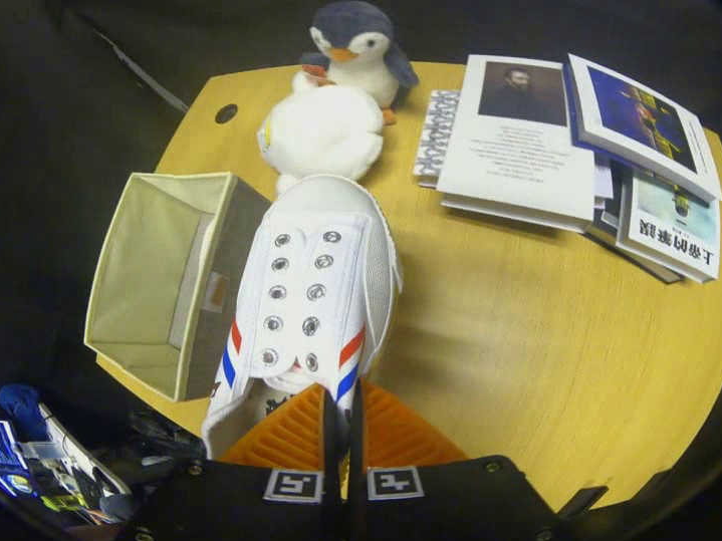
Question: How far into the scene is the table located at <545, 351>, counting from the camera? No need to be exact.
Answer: approximately 35 centimetres

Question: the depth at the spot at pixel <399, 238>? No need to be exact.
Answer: approximately 43 centimetres

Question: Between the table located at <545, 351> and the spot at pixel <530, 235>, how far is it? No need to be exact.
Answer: approximately 17 centimetres

